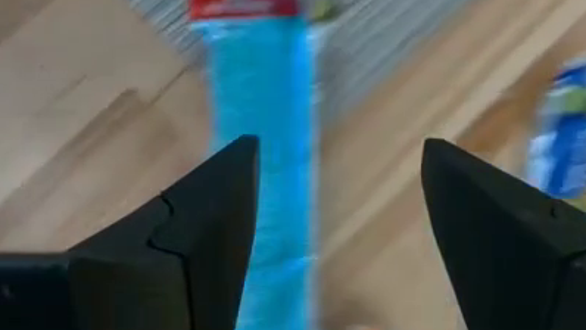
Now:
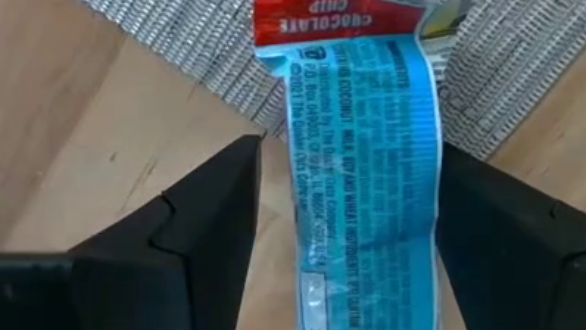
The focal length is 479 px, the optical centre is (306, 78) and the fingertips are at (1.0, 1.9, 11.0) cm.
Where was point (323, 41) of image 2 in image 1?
[238, 19]
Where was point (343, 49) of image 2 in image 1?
[252, 26]
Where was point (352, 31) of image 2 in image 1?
[258, 13]
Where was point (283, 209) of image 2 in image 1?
[189, 132]
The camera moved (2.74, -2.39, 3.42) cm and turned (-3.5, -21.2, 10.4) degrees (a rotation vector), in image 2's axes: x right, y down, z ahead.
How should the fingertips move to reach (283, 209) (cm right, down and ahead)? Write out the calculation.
Same point in image 1: (189, 132)
Lens distortion: small
Corrected for the turn = (189, 132) rotated by (3.5, 21.2, -10.4) degrees = (377, 105)
Disparity in y = 105 - 209 = -104 px
Pixels from centre = 105 - 78 = 27 px
Depth = (focal length · move down - pixels from centre · move ahead) / disparity = (479 · (-2.39) - 27 · 3.42) / (-104) = (-1144.81 - 92.34) / (-104) = -1237.15 / (-104) = 11.9 cm
Right of the camera = (x - centre x) · depth / focal length = (283 - 306) · 11.9 / 479 = -0.6 cm
Down from the camera = (y - centre y) · depth / focal length = (209 - 78) · 11.9 / 479 = 3.3 cm
From the fingertips = (right, down, depth) - fingertips = (-0.6, 3.3, 11.9) - (1.0, 1.9, 11.0) = (-1.6, 1.4, 0.9) cm
Between the fingers? maybe
